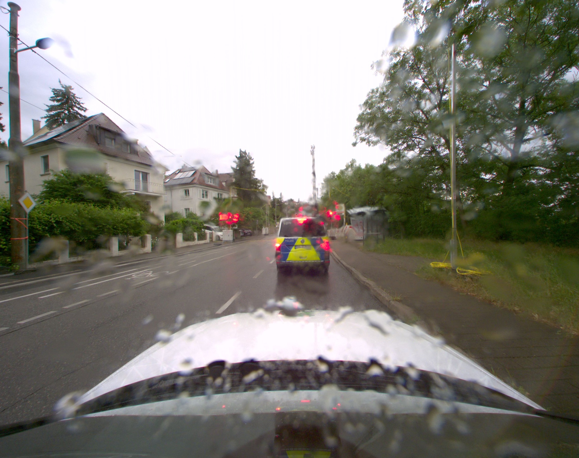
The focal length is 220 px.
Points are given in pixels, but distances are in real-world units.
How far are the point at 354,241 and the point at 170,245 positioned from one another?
15715 millimetres

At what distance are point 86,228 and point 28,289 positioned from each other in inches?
233

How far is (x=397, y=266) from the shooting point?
7718mm

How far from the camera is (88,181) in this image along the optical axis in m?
14.2

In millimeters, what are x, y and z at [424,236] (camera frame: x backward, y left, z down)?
(-17596, -10601, 722)

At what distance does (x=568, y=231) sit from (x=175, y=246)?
75.8ft

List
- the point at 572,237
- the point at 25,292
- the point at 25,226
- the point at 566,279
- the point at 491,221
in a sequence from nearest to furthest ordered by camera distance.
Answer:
the point at 566,279
the point at 25,292
the point at 25,226
the point at 572,237
the point at 491,221

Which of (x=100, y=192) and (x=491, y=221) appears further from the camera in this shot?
(x=100, y=192)

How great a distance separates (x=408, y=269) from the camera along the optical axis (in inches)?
280

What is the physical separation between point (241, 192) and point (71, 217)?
3739 cm

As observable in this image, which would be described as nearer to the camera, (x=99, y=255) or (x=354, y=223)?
(x=99, y=255)

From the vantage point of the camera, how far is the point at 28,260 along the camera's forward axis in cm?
791

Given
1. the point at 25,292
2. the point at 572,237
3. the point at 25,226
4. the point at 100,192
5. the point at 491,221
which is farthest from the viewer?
the point at 100,192

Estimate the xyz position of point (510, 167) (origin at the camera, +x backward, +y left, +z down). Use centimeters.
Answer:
(-1173, -1176, -323)

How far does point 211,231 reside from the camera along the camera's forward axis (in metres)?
27.1

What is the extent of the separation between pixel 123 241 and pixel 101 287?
884 cm

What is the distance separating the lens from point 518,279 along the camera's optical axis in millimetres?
3931

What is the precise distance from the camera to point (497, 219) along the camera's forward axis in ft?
34.2

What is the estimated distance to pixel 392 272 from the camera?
6.62 m

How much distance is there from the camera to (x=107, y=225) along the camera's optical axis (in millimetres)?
11434

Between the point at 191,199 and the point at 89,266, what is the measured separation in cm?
2728

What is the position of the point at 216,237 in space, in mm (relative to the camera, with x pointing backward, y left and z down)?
(-26866, 9561, 1172)

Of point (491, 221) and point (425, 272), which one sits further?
point (491, 221)
